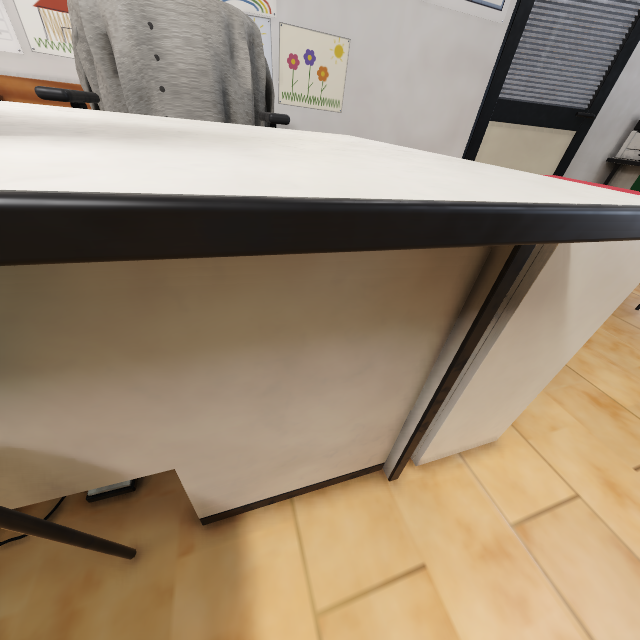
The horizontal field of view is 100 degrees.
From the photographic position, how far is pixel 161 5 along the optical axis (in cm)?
76.3

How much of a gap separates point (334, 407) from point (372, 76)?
1.70 m

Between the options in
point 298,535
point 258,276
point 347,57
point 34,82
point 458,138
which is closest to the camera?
point 258,276

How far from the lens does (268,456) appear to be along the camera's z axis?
510mm

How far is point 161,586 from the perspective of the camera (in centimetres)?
52.1

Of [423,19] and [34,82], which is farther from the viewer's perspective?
[423,19]

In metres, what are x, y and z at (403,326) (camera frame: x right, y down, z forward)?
(0.125, 0.010, 0.402)

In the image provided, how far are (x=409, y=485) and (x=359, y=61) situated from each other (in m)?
1.83

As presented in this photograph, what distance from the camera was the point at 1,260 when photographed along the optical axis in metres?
0.10

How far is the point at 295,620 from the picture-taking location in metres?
0.50

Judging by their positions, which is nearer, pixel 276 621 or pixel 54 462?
pixel 54 462

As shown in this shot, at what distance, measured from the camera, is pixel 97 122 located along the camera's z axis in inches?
14.13

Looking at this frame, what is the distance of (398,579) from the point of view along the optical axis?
56.0 cm

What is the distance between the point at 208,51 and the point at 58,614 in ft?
4.57

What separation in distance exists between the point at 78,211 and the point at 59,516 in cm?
83.6

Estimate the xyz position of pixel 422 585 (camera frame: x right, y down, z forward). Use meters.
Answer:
(0.212, 0.550, 0.556)

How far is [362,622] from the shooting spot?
0.51 meters

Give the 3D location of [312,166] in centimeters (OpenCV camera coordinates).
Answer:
(-0.6, -12.2, 21.4)

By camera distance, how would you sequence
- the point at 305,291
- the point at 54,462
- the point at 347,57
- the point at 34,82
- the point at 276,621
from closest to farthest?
the point at 305,291
the point at 54,462
the point at 276,621
the point at 34,82
the point at 347,57

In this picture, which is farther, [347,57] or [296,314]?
[347,57]

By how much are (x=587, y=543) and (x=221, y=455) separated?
882 millimetres

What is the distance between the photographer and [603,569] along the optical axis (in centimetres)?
60.5

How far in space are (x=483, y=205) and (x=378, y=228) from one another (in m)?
0.07
